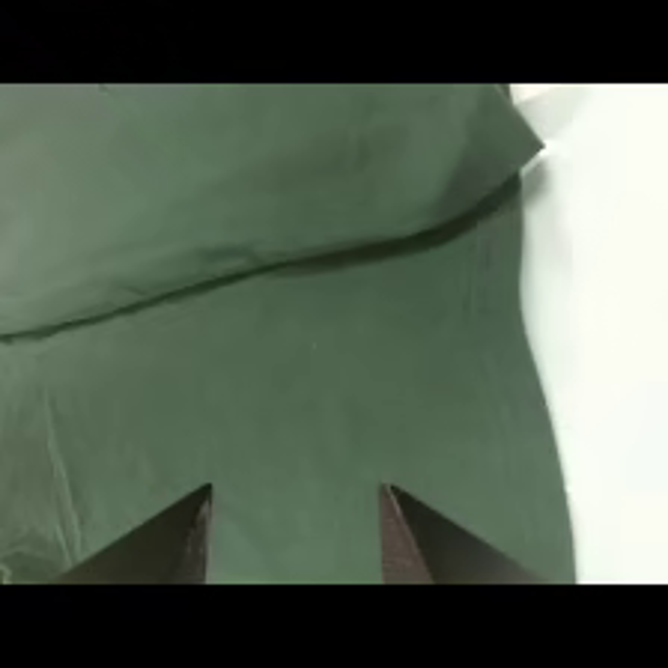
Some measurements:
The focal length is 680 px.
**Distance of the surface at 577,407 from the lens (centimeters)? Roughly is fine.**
24 centimeters

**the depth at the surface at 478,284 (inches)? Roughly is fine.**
10 inches

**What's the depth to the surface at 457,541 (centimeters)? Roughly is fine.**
15 centimeters

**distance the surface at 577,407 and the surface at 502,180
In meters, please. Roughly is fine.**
0.08 meters

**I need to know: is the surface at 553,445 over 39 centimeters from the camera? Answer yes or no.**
No

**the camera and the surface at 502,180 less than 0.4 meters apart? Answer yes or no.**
Yes

